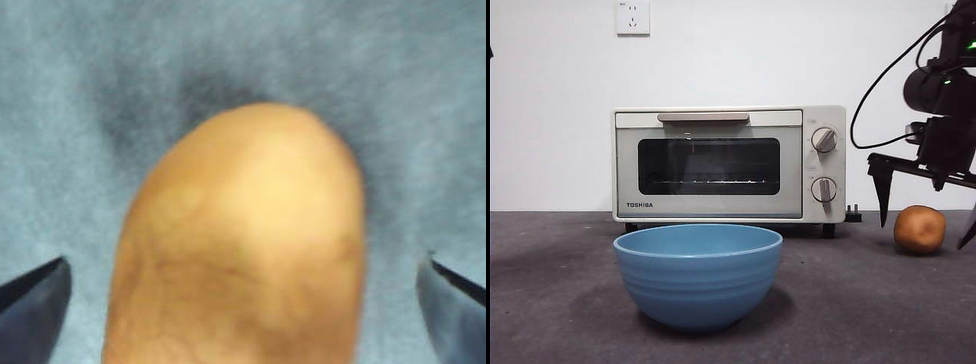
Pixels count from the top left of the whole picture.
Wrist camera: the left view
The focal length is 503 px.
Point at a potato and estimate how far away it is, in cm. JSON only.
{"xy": [237, 265], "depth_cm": 9.5}
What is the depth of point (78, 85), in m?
0.16
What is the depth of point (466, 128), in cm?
13.7
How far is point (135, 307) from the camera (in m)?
0.10
